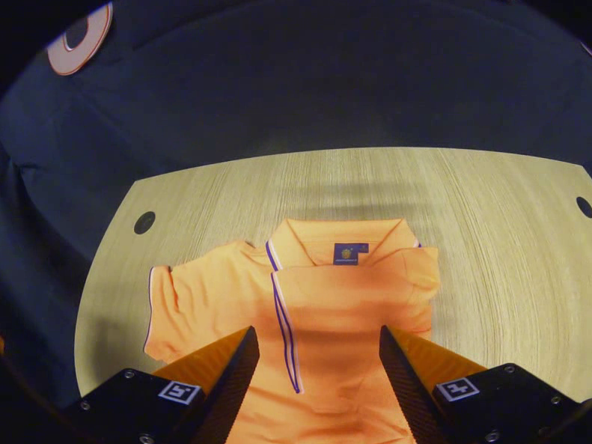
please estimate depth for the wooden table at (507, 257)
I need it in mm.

Roughly 210 millimeters

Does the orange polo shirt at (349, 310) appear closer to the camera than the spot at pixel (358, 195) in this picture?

Yep

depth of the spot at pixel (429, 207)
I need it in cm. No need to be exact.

Roughly 29 centimeters

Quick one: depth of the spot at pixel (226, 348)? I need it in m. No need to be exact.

Roughly 0.12 meters

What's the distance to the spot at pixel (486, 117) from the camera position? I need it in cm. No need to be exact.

Roughly 25 centimeters

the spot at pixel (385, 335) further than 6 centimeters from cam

Yep

